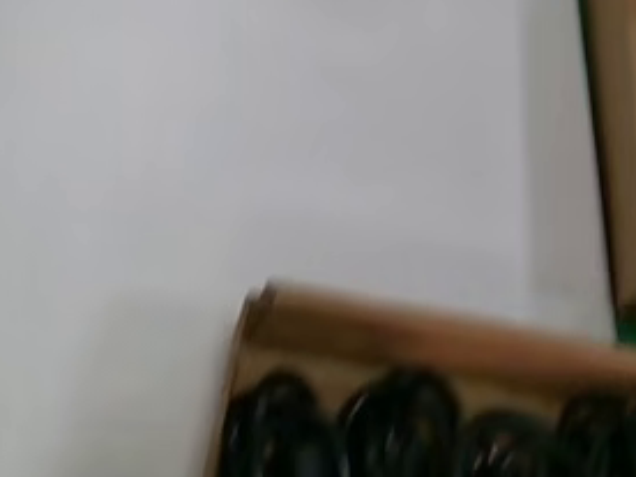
Operator: What depth would a depth sensor at the camera report for the spot at <346, 362>?
Robot: 14.4 inches
Operator: Tell me how far it is between the spot at <231, 319> and the spot at <473, 420>.
Robot: 4.2 inches
Operator: What is the distance between the camera and the spot at <231, 319>?
Robot: 14.6 inches
Operator: Between the spot at <625, 445> and the spot at <455, 395>, what's the distance?
Robot: 2.9 inches
Operator: For the log: distance between the spot at <17, 102> and the spot at <346, 362>?
Robot: 6.9 inches
